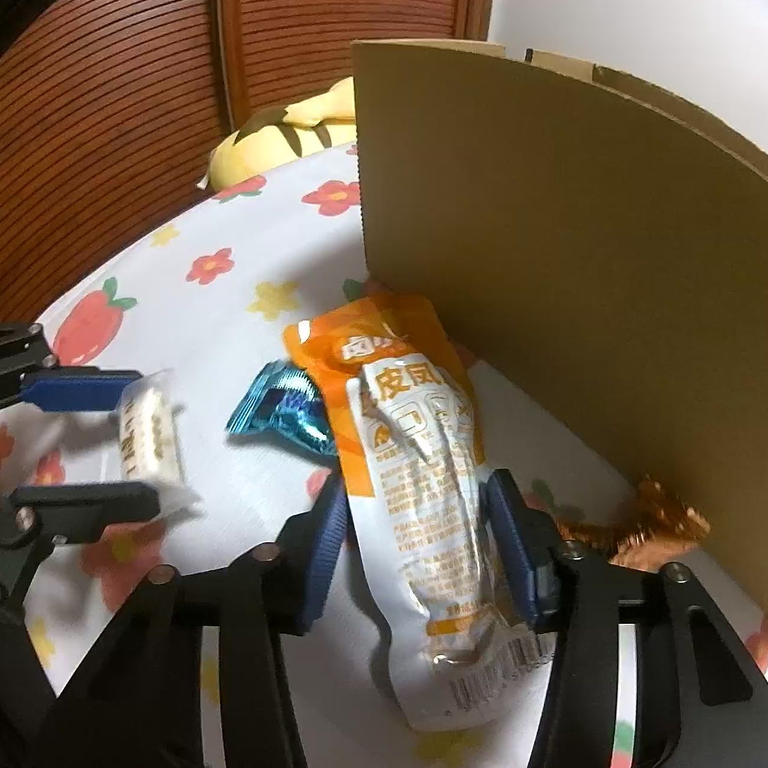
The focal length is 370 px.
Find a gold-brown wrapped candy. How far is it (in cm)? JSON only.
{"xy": [653, 524], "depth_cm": 10.3}
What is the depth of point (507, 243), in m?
0.105
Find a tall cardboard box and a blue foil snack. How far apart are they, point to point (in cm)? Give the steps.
Tall cardboard box: at (606, 292), depth ≈ 8.9 cm
Blue foil snack: at (284, 411), depth ≈ 12.2 cm
Offset across the image ≈ 10.4 cm
Depth offset = 12.2 − 8.9 = 3.3 cm
Straight-line distance = √(offset across the image² + depth offset²) = √(10.4² + 3.3²) = 10.9 cm
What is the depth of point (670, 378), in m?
0.087
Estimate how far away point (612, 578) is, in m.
0.066
